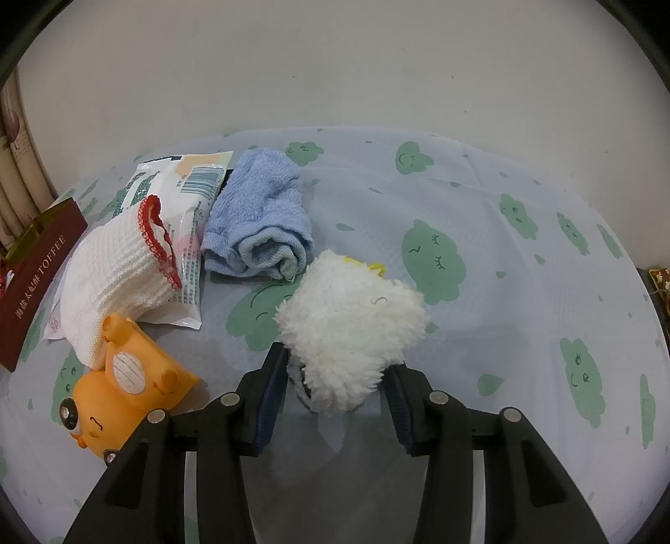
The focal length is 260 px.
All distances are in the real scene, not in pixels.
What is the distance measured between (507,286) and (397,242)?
0.076 m

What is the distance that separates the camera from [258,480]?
0.266ft

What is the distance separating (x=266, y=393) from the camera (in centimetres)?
7.9

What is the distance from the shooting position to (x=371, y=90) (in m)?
0.242

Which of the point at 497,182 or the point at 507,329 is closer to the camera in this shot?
the point at 507,329

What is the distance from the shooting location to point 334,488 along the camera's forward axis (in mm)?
79

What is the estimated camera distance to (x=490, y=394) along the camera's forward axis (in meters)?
0.095

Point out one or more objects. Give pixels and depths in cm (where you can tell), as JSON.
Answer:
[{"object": "glossy plastic wipes packet", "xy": [184, 188]}, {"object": "folded blue terry towel", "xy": [260, 218]}, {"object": "fluffy white plush", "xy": [352, 327], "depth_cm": 9.5}, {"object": "smooth orange rubber toy", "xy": [122, 393]}]

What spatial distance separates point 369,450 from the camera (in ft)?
0.292

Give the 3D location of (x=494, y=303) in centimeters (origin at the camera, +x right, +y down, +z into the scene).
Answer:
(8.9, 1.1, 12.5)

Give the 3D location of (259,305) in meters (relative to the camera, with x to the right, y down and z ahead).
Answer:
(-0.039, 0.011, 0.131)

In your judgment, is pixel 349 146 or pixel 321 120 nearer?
pixel 349 146

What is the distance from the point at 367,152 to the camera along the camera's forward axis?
9.26 inches

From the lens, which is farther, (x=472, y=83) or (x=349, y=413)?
(x=472, y=83)

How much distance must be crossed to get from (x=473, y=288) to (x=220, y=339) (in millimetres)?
139

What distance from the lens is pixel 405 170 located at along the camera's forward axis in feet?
0.696

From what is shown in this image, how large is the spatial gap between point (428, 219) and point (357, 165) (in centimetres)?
9.1

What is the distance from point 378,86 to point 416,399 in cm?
31.6
